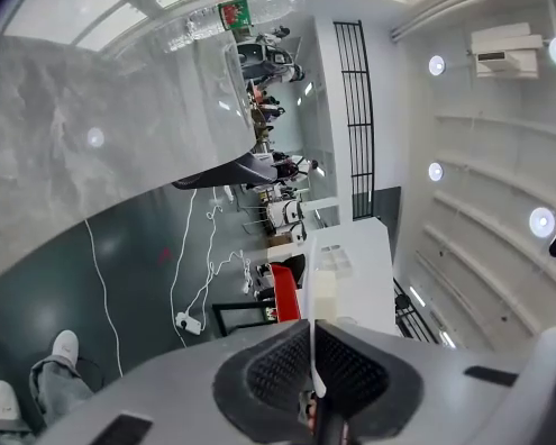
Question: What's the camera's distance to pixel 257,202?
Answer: 4.52 m.

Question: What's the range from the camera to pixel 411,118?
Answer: 3.90 m.

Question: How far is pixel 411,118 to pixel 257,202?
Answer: 5.43 m.

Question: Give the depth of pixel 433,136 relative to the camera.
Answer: 3.97 m.

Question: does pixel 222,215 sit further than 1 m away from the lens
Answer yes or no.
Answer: Yes.

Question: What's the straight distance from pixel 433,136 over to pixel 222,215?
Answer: 6.70 m.

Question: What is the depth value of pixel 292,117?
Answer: 6.20 m.

